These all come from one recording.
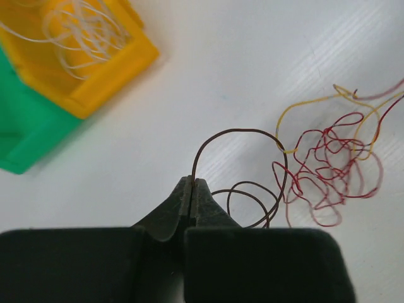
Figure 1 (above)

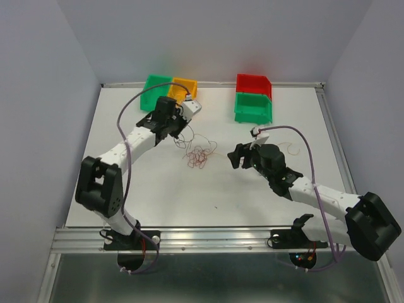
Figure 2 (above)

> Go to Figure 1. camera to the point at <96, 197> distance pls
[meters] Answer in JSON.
{"result_m": 0.347}
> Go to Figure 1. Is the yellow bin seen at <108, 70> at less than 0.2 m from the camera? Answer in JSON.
{"result": false}
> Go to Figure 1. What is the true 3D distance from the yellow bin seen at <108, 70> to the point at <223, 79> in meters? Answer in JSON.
{"result_m": 0.130}
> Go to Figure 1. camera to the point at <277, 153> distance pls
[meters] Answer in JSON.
{"result_m": 0.278}
